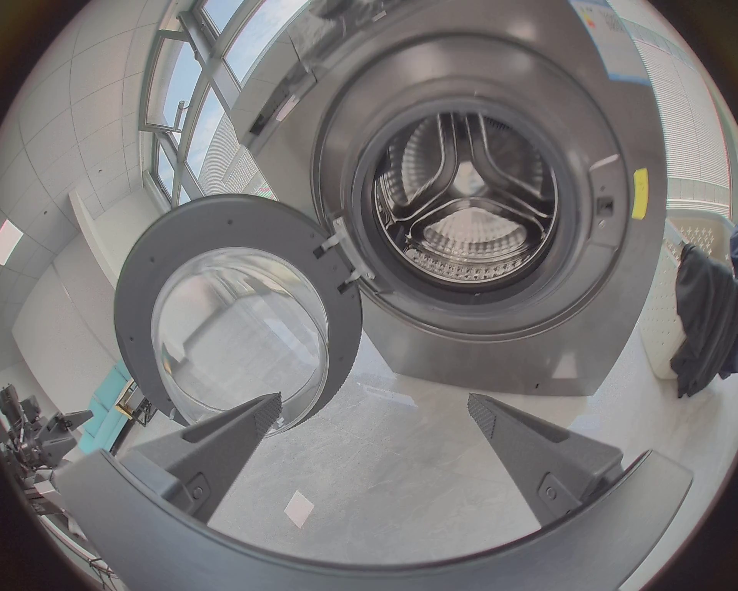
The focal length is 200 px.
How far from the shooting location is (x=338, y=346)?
37.6cm

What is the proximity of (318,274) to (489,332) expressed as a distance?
326 mm

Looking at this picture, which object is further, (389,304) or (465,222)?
(465,222)

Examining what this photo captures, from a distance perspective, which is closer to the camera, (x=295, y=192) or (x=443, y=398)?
(x=295, y=192)

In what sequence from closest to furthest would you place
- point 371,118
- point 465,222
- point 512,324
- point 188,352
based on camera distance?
point 371,118, point 188,352, point 512,324, point 465,222

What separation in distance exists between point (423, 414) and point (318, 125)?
0.686m

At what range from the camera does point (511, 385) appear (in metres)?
0.397

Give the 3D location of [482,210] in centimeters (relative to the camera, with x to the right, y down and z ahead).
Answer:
(29.2, -21.8, 45.0)

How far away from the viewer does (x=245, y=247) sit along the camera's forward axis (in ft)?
0.859

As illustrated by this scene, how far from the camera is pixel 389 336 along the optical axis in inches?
19.72

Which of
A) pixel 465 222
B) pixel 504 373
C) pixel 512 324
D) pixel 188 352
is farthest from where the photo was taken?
pixel 465 222

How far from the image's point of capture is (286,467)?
0.522 metres

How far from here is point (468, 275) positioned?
0.394 m

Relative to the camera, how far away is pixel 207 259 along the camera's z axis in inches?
9.29

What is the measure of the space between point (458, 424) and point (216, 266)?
62.4 cm

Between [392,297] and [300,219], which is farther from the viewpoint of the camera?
[392,297]

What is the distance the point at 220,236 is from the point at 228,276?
6.0cm

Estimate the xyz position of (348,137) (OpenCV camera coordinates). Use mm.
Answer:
(-28, -212, 225)

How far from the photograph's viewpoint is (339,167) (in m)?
0.264

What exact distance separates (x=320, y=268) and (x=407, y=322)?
0.216m

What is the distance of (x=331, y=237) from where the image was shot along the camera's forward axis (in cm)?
33.2

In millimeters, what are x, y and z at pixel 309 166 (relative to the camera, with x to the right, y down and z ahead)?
(-94, -205, 277)

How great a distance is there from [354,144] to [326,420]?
77.4 centimetres
